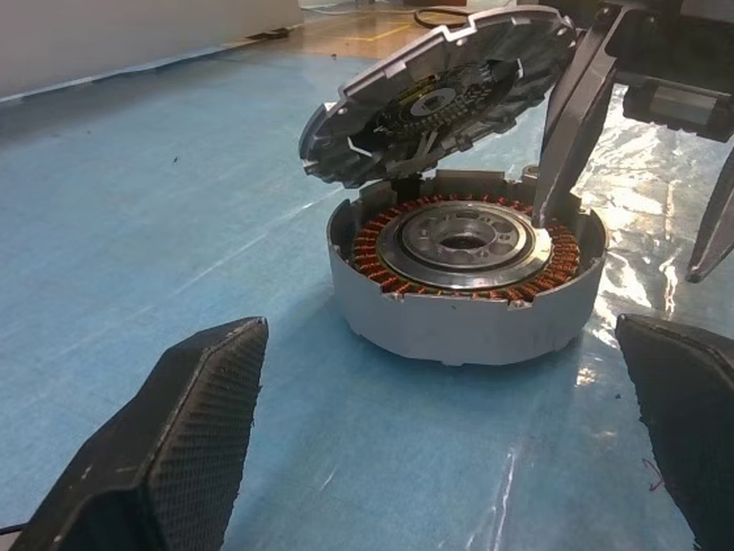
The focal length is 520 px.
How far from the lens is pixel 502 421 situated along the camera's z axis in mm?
151

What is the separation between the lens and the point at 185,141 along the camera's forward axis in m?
0.404

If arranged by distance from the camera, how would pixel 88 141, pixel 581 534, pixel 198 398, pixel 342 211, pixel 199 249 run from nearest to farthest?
1. pixel 198 398
2. pixel 581 534
3. pixel 342 211
4. pixel 199 249
5. pixel 88 141

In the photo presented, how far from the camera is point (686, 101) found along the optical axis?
0.149 metres

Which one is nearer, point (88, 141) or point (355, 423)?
point (355, 423)

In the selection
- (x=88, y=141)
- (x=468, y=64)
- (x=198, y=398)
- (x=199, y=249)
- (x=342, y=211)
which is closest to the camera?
(x=198, y=398)

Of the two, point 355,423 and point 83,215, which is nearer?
point 355,423

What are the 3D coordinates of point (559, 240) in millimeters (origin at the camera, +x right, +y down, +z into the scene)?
(70, -13, 186)

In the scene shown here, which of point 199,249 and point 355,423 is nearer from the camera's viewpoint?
point 355,423

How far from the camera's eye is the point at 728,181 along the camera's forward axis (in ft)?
0.460

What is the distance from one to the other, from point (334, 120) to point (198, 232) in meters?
0.152

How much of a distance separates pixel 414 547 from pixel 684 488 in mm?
66

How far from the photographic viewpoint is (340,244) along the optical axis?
0.198m

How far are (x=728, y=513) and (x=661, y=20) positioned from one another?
0.137m

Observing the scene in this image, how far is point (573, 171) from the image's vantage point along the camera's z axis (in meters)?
0.168

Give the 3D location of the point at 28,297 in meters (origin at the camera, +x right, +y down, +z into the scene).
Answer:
(-0.143, 0.009, 0.222)

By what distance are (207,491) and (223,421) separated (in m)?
0.011

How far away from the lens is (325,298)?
21.2 cm

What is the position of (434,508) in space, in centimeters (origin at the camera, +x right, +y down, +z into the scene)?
(1.7, 5.9, 12.9)

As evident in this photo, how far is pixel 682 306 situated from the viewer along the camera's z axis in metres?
0.195

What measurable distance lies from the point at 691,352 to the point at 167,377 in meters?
0.078

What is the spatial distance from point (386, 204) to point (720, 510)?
0.165 metres

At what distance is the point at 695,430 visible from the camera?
0.073 metres
